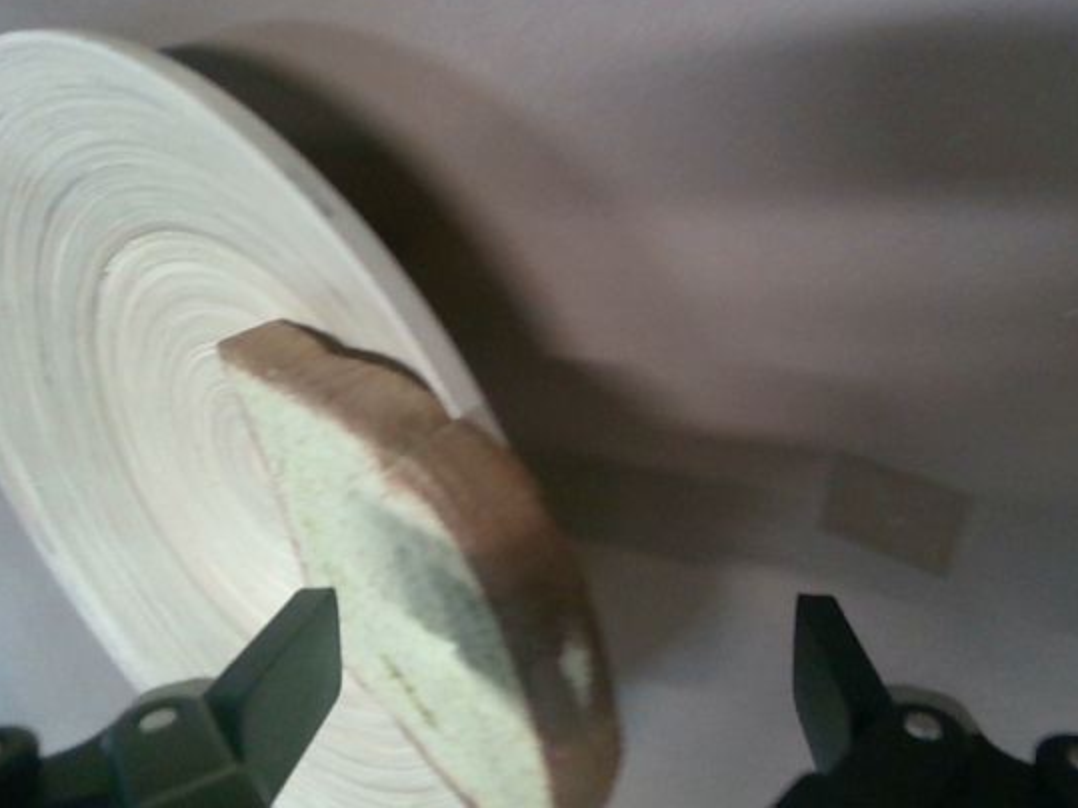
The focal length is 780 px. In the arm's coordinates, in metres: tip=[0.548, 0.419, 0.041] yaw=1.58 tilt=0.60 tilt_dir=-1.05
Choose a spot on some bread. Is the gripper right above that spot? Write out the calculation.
Bread: pixel (371, 539)
Spot straight below the gripper: (574, 612)
Offset right in the image ≈ -0.047 m
Offset up in the image ≈ 0.009 m
Image right, in the arm's axes = (cos(yaw), sin(yaw)) = (cos(1.58), sin(1.58)) = (-0.009, 1.000)
Image up, in the arm's axes = (-sin(yaw), cos(yaw)) = (-1.000, -0.009)
Move = offset right * image right + offset up * image up = -0.047 * (-0.009, 1.000) + 0.009 * (-1.000, -0.009) = (-0.009, -0.047) m
Target = tip + move = (0.548, 0.419) + (-0.009, -0.047) = (0.539, 0.372) m
Distance to move = sqrt((-0.009)^2 + (-0.047)^2) = 0.048 m
Lined up (within 0.02 m)? 0.048 >= 0.02, so no
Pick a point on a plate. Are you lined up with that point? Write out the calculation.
Plate: pixel (101, 311)
Spot straight below the gripper: (574, 612)
Offset right in the image ≈ -0.226 m
Offset up in the image ≈ 0.017 m
Image right, in the arm's axes = (cos(yaw), sin(yaw)) = (cos(1.58), sin(1.58)) = (-0.009, 1.000)
Image up, in the arm's axes = (-sin(yaw), cos(yaw)) = (-1.000, -0.009)
Move = offset right * image right + offset up * image up = -0.226 * (-0.009, 1.000) + 0.017 * (-1.000, -0.009) = (-0.015, -0.226) m
Target = tip + move = (0.548, 0.419) + (-0.015, -0.226) = (0.533, 0.193) m
Distance to move = sqrt((-0.015)^2 + (-0.226)^2) = 0.226 m
Lined up (within 0.02 m)? 0.226 >= 0.02, so no
